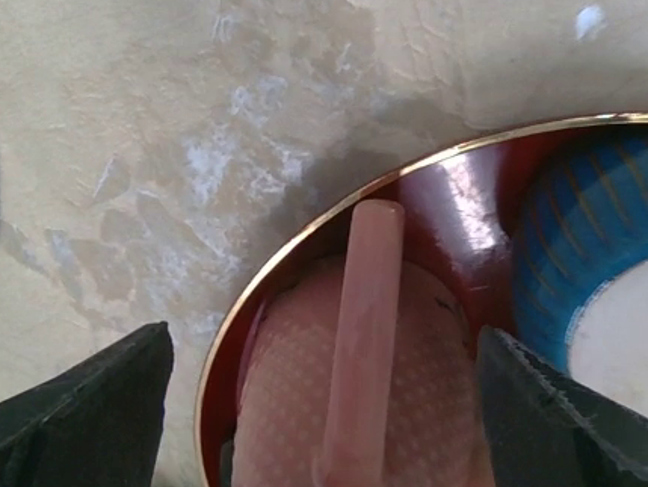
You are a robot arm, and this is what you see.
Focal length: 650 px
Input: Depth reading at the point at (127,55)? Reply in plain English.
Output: Somewhere near 21.0 cm.
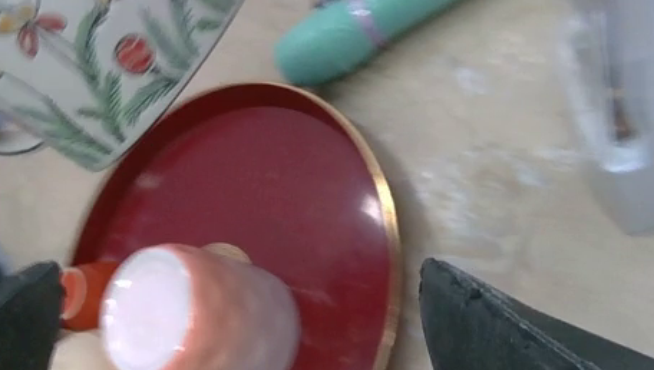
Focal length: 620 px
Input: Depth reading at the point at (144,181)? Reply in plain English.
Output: Somewhere near 50.6 cm.
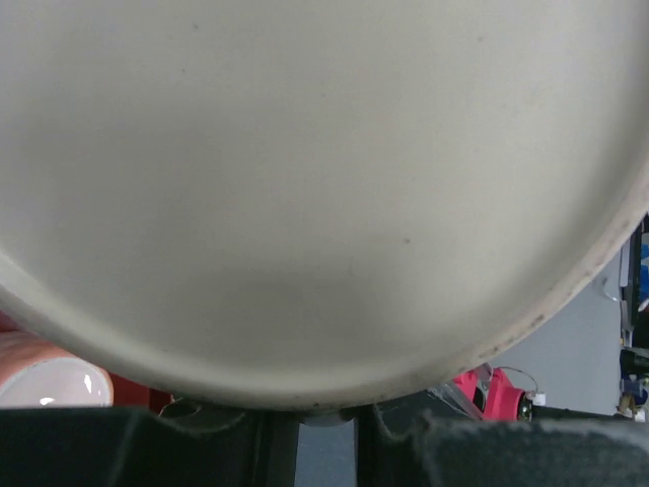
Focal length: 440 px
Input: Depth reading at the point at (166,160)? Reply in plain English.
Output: Somewhere near 8.6 cm.
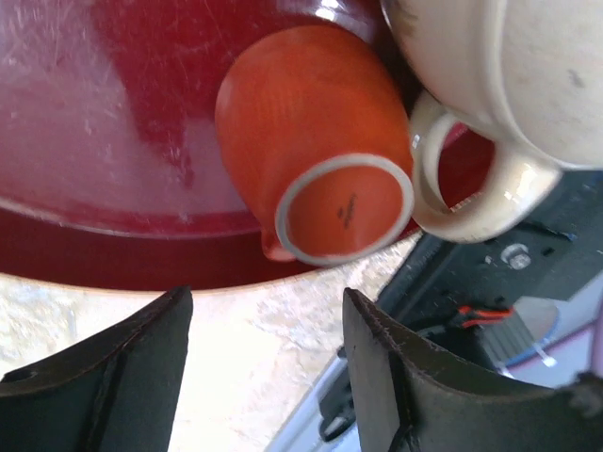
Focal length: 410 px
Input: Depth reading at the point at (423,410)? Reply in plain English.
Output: Somewhere near 6.4 cm.
